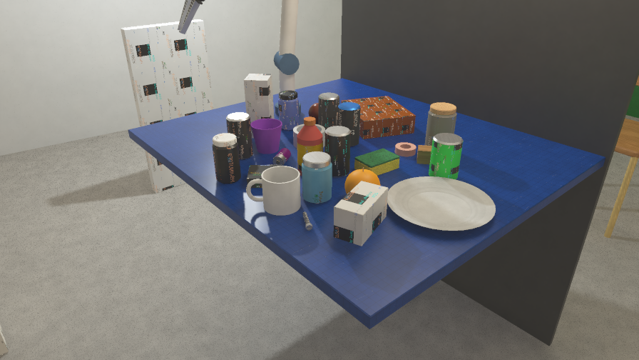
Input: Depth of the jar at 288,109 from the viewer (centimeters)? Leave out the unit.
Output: 145
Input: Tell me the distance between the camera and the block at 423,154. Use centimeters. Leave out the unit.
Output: 126
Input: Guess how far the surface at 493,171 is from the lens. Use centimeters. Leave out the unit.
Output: 123
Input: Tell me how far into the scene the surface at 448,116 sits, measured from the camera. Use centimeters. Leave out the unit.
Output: 126
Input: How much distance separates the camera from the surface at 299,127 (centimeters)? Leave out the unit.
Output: 140
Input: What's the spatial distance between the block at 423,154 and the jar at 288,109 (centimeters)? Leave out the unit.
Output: 46
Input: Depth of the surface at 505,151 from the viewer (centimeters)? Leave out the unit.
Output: 134
